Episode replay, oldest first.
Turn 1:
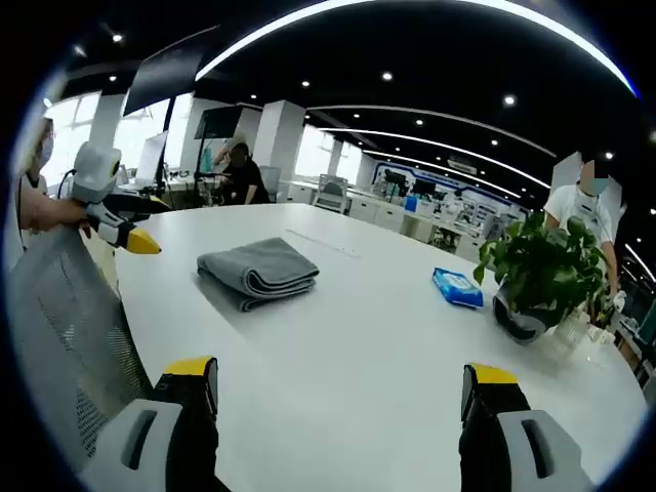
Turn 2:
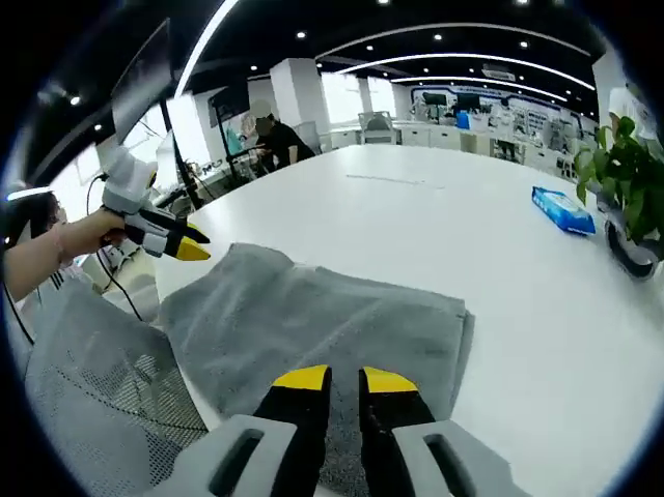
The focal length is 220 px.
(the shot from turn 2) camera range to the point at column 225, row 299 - 228mm.
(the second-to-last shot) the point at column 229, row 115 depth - 1383mm.
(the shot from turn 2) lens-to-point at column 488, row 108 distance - 3238mm.
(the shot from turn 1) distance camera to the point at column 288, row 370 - 220mm.
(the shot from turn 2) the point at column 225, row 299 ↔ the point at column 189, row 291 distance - 75mm.
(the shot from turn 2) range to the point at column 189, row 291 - 246mm.
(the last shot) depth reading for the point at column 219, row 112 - 1280mm.
